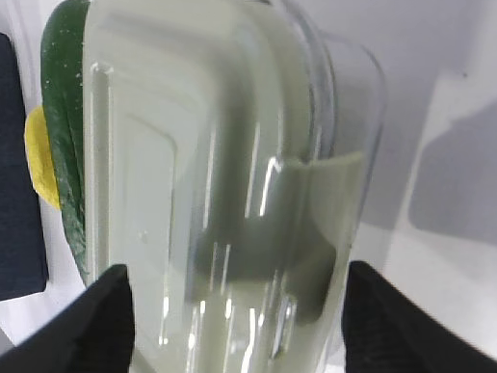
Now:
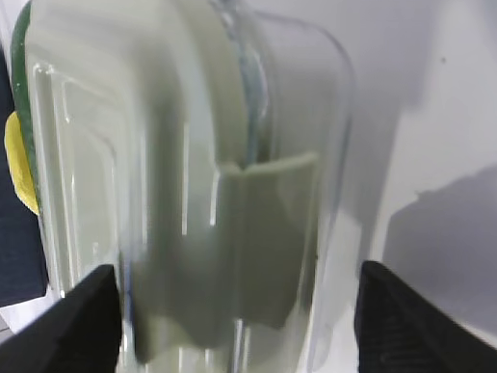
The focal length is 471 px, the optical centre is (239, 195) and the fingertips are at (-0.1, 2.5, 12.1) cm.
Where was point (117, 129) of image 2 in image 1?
[181, 126]
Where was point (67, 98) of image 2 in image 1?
[126, 93]
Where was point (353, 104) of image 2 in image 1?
[385, 113]
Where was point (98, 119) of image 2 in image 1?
[160, 117]
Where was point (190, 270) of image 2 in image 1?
[248, 246]
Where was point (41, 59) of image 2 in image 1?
[101, 59]
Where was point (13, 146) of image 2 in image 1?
[35, 141]
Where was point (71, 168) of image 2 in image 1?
[121, 160]
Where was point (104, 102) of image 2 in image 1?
[170, 101]
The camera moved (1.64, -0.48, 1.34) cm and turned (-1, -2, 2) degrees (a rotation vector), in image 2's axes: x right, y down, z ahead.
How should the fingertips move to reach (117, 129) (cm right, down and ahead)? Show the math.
Same point in image 1: (181, 126)
Lens distortion: small
With the camera's turn undone = (181, 126) rotated by (1, 2, -2) degrees = (195, 120)
Parallax in x = 195 - 117 = 78 px
Pixels from centre = 195 - 239 = -44 px
Depth = (focal length * move right - pixels from centre * move ahead) / parallax = (471 * 1.64 - (-44) * 1.34) / 78 = (772.44 - (-58.96)) / 78 = 831.4 / 78 = 10.7 cm
Right of the camera = (x - centre x) * depth / focal length = (117 - 239) * 10.7 / 471 = -2.8 cm
Down from the camera = (y - centre y) * depth / focal length = (129 - 195) * 10.7 / 471 = -1.5 cm
Offset = (right, down, depth) - fingertips = (-2.8, -1.5, 10.7) - (-0.1, 2.5, 12.1) = (-2.7, -4.0, -1.4) cm
Is that point where the fingertips would close? no
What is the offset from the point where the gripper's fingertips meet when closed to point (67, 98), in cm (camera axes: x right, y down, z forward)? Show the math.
Same point in image 1: (126, 93)
Lens distortion: small
With the camera's turn undone = (126, 93) rotated by (1, 2, -2) degrees = (139, 89)
Parallax in x = 139 - 67 = 72 px
Pixels from centre = 139 - 239 = -100 px
Depth = (focal length * move right - pixels from centre * move ahead) / parallax = (471 * 1.64 - (-100) * 1.34) / 72 = (772.44 - (-134)) / 72 = 906.44 / 72 = 12.6 cm
Right of the camera = (x - centre x) * depth / focal length = (67 - 239) * 12.6 / 471 = -4.6 cm
Down from the camera = (y - centre y) * depth / focal length = (98 - 195) * 12.6 / 471 = -2.6 cm
Offset = (right, down, depth) - fingertips = (-4.6, -2.6, 12.6) - (-0.1, 2.5, 12.1) = (-4.5, -5.1, 0.5) cm
Is that point where the fingertips would close? no
